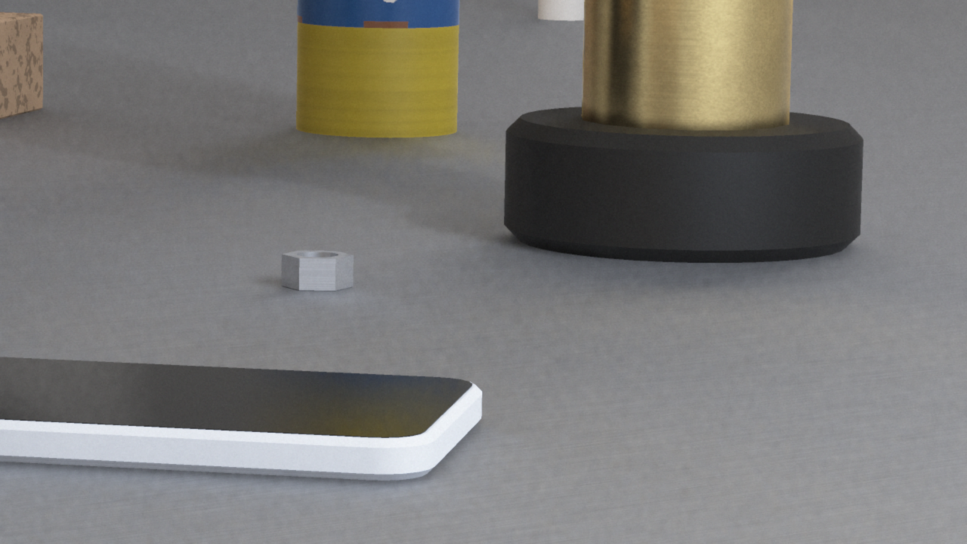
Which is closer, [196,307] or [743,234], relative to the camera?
[196,307]

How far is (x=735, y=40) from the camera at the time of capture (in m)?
1.03

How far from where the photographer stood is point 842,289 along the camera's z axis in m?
0.97

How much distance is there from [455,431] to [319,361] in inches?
4.50

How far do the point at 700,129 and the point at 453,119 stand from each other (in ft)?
1.14

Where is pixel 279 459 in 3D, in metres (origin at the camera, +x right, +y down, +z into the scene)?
(-0.038, 0.035, 0.695)

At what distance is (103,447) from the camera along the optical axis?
700 millimetres

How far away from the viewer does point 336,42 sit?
134.7 centimetres

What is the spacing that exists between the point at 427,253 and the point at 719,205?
0.08 meters

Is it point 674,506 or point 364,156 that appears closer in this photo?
point 674,506

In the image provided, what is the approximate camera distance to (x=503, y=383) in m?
0.81

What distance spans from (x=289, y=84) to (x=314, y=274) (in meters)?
0.63

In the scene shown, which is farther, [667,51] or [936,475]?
[667,51]

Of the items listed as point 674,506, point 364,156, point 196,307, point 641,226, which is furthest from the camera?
point 364,156

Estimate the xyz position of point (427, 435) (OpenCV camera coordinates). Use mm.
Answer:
(-11, 31, 699)

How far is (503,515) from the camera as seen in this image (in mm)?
663

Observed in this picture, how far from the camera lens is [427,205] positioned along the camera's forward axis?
113.8cm

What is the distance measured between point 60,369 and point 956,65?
104.5 centimetres

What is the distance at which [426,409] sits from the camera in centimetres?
72.5

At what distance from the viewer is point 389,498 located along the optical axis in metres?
0.68

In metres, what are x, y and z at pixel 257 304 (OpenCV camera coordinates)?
(-0.056, 0.008, 0.921)

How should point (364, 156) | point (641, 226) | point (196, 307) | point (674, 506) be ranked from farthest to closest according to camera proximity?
point (364, 156) > point (641, 226) > point (196, 307) > point (674, 506)

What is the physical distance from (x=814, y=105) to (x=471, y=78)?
0.18m
